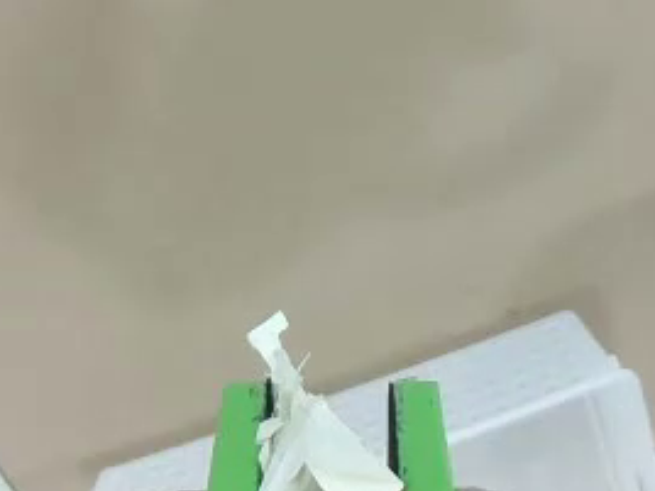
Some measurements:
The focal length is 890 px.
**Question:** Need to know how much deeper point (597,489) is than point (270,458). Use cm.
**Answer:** approximately 34.6cm

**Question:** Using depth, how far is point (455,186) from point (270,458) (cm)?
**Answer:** approximately 28.6cm

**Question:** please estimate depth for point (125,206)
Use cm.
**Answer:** approximately 40.1cm

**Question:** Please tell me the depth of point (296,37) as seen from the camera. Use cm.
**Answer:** approximately 36.9cm

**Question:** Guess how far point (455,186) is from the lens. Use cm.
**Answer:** approximately 40.2cm

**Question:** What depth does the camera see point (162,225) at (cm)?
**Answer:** approximately 40.6cm

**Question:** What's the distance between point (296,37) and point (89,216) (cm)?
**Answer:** approximately 12.7cm

